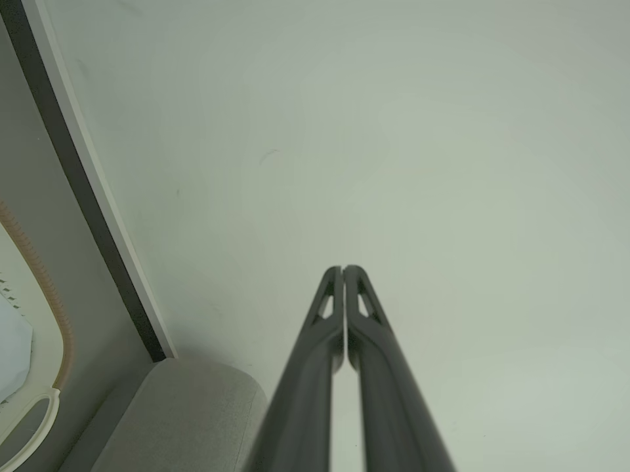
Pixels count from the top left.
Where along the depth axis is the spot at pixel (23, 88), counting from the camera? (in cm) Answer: The depth is 51.8 cm.
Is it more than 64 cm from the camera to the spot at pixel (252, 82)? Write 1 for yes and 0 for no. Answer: 0
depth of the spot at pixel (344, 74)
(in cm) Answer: Somewhere near 48.0 cm.
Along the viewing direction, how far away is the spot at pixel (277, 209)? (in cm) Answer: Roughly 60.4 cm.
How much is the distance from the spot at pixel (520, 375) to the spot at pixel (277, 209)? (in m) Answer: Looks like 0.762 m.
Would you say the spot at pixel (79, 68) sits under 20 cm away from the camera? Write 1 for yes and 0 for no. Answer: 0
